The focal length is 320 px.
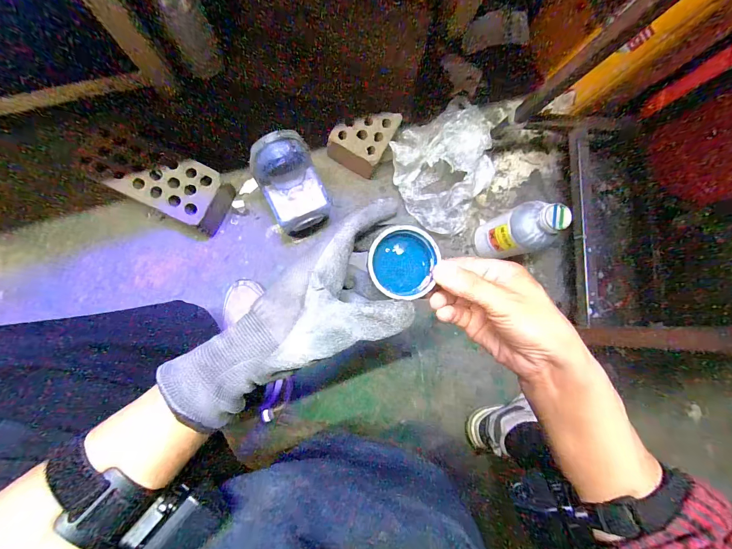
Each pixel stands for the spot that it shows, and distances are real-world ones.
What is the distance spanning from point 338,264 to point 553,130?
75.4 centimetres

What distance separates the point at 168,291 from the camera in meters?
0.62

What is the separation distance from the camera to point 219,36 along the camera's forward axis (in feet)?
1.91

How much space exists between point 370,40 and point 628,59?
480 millimetres

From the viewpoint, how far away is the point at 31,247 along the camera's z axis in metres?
0.60

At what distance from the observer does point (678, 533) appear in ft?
0.67

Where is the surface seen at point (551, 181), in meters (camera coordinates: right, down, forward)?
(0.434, -0.218, 0.740)

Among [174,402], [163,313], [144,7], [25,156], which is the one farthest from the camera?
[25,156]

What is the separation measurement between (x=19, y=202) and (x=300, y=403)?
640mm

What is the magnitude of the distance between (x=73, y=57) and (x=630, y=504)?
0.82m

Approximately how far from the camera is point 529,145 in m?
0.73

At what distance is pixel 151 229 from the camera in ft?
2.04

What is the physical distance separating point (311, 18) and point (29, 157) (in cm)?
58.7

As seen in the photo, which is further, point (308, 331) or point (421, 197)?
point (421, 197)

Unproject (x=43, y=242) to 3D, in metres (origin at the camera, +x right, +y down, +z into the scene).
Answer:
(-0.609, -0.061, 0.597)

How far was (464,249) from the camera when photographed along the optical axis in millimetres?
704

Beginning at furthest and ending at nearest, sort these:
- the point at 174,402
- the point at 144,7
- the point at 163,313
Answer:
the point at 144,7 > the point at 163,313 > the point at 174,402

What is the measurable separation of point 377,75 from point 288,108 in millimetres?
216

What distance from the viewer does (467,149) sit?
618 millimetres

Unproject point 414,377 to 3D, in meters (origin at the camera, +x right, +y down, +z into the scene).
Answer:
(0.100, 0.215, 0.661)

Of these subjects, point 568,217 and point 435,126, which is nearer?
point 568,217

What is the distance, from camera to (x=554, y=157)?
74.1 cm

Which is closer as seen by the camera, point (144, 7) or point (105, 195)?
point (144, 7)
